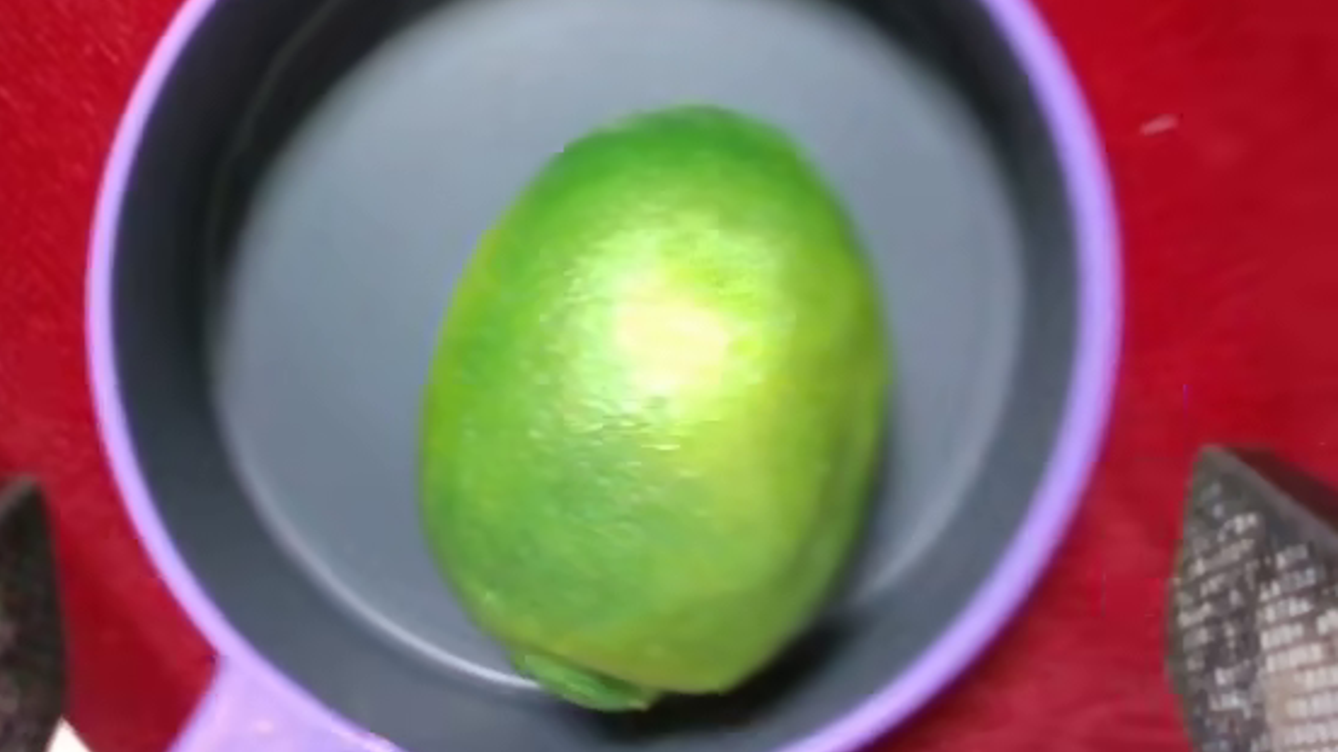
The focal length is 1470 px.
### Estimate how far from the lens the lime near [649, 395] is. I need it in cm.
~18.5 centimetres

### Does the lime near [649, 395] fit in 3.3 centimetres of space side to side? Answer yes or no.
no

